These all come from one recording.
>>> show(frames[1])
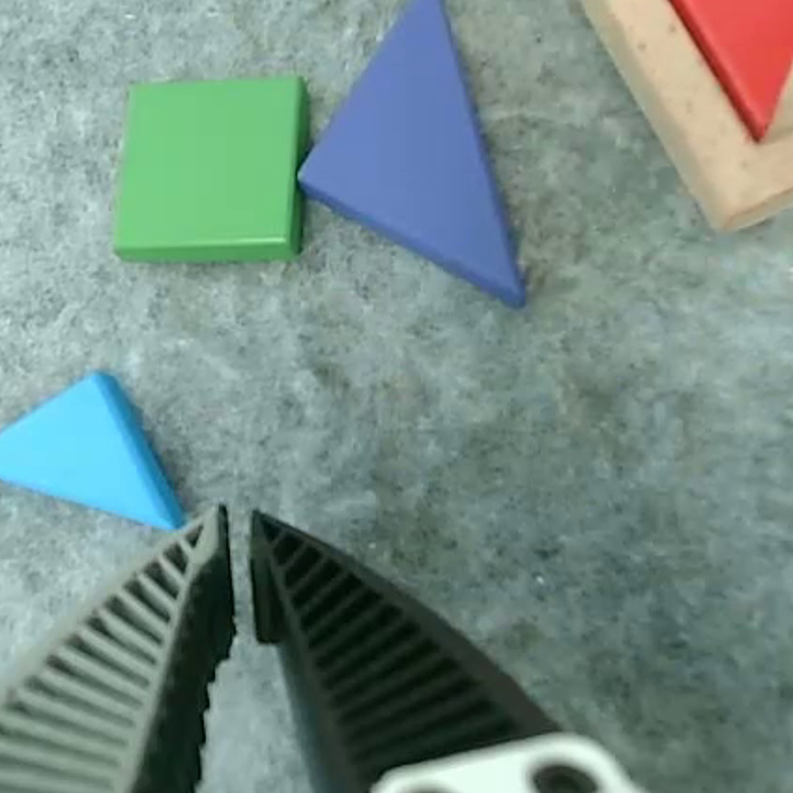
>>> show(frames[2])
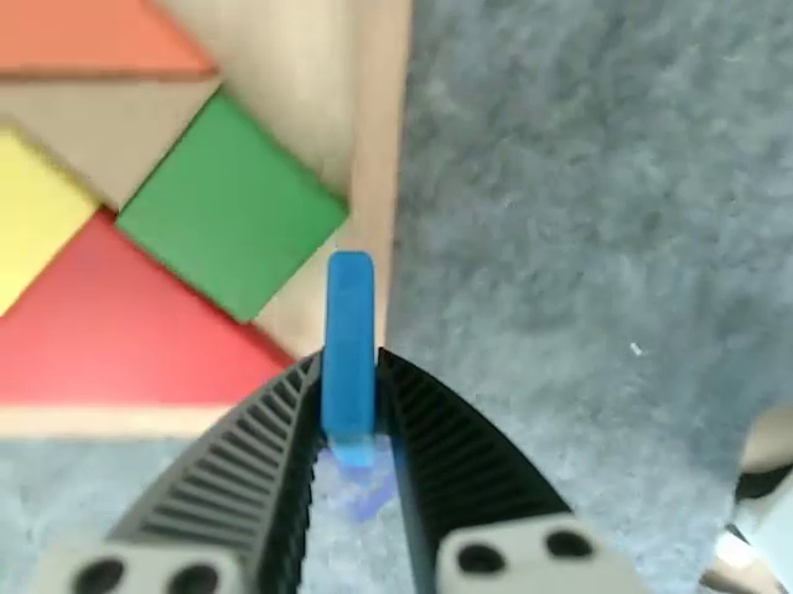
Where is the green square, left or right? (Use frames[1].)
left
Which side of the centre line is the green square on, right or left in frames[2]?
left
